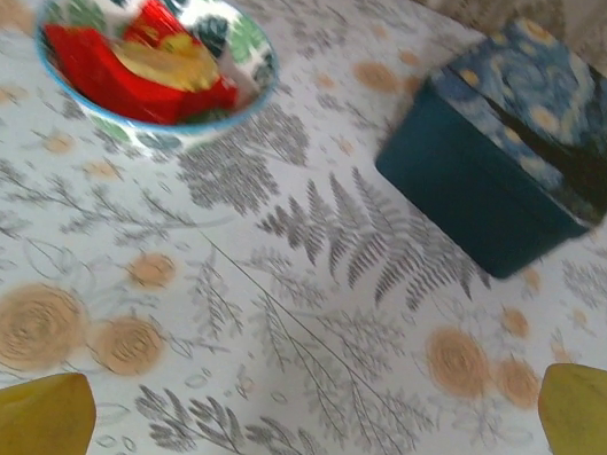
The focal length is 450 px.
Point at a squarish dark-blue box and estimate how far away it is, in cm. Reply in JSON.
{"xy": [515, 142], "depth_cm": 25.5}
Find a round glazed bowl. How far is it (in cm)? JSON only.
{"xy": [154, 134], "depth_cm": 21.3}
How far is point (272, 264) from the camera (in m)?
0.250
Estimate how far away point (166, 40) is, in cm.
26.4
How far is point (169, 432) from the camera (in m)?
0.191
